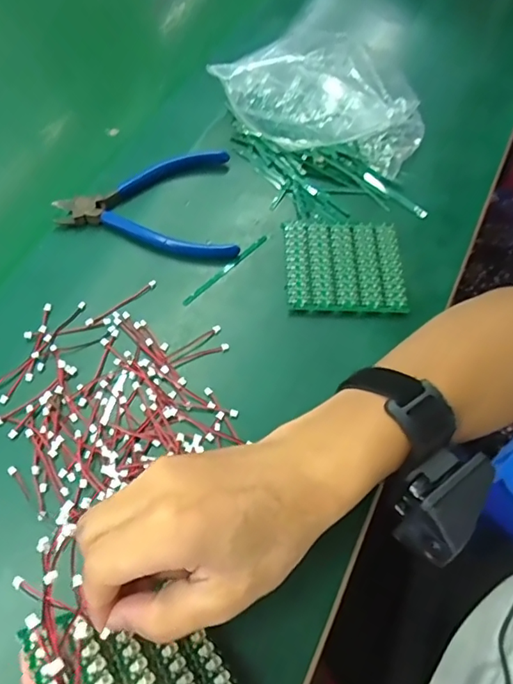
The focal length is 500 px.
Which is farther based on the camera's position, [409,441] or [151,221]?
[151,221]

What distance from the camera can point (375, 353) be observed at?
37.2 cm

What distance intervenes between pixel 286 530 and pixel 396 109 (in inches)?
15.31

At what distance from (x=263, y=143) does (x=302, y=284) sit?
149mm

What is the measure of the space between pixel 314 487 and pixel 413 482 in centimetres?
6.7

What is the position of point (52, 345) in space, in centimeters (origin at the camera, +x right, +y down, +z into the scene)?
(-14.0, 0.3, 34.2)

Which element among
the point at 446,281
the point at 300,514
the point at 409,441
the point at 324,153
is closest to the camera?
the point at 300,514

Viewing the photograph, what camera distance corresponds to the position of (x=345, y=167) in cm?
44.2

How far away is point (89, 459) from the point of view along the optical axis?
0.308m

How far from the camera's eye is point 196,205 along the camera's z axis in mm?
411

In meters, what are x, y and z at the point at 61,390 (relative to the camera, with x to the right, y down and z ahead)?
(-0.127, 0.032, 0.324)

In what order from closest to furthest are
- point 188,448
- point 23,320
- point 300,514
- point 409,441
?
point 300,514, point 409,441, point 188,448, point 23,320

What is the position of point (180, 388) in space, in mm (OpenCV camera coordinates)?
(-51, 31, 335)

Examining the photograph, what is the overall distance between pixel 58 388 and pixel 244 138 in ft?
0.894

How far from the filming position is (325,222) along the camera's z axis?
407mm

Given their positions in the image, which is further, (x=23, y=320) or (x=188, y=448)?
(x=23, y=320)

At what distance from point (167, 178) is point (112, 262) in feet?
0.311

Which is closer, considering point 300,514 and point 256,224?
point 300,514

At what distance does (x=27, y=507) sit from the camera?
29.4 cm

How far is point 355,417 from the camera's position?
262 millimetres

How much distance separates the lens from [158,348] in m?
0.346

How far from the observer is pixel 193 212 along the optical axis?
1.331 feet

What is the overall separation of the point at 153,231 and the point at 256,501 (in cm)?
24.1
